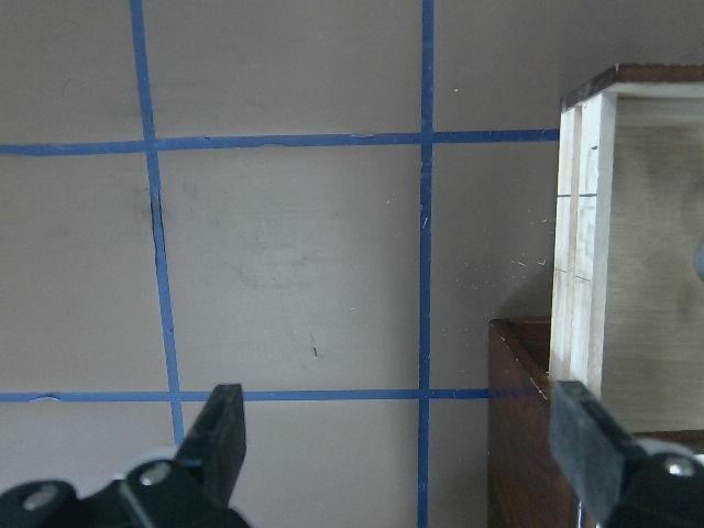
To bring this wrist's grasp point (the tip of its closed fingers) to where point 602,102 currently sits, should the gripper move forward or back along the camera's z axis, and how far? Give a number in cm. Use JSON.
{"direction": "forward", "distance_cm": 12.1}

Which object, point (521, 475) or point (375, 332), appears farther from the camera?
point (375, 332)

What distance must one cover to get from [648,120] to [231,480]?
0.32 m

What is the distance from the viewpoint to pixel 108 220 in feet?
1.51

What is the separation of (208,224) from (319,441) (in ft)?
0.76

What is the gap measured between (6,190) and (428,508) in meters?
0.50

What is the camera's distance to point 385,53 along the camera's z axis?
1.399ft

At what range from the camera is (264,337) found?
47.9 cm

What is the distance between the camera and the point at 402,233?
457mm

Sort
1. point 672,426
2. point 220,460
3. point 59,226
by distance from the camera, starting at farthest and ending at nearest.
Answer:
point 59,226 > point 672,426 > point 220,460

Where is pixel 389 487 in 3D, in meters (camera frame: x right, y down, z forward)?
(0.029, 0.223, 0.509)

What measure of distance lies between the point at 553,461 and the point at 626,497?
0.26 meters

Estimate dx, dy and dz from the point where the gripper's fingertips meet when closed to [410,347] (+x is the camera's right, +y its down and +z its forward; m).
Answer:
(0.035, 0.040, 0.319)

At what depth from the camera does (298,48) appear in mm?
427

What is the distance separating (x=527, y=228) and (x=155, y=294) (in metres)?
0.34

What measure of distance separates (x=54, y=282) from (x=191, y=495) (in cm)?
45.9

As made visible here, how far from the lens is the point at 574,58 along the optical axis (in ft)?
1.39

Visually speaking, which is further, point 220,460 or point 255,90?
point 255,90

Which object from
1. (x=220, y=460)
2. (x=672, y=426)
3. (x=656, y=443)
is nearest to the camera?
(x=220, y=460)

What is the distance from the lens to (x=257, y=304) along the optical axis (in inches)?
18.61

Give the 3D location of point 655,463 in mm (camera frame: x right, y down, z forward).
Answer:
(56, 38, 98)

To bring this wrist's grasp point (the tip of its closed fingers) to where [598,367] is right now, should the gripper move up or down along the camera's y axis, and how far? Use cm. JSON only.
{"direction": "down", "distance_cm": 2.3}

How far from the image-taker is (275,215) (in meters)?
0.46

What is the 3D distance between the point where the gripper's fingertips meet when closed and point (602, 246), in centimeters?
18.6

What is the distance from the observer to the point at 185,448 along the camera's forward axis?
110mm

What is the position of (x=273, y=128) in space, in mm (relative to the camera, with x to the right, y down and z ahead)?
(-75, -115, 440)

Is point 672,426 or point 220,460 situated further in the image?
point 672,426
